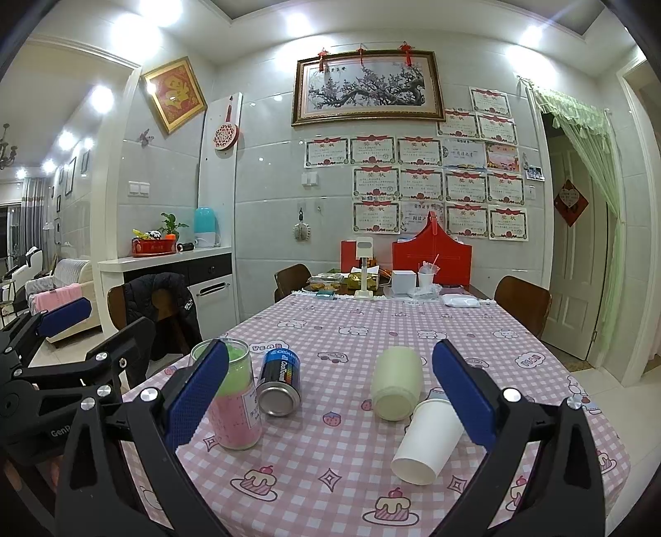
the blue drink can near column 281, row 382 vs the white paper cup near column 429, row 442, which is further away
blue drink can

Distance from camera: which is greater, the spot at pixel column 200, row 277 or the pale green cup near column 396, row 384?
spot at pixel column 200, row 277

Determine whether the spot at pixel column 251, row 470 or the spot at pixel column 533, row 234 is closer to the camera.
spot at pixel column 251, row 470

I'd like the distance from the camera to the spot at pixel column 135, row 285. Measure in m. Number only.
0.850

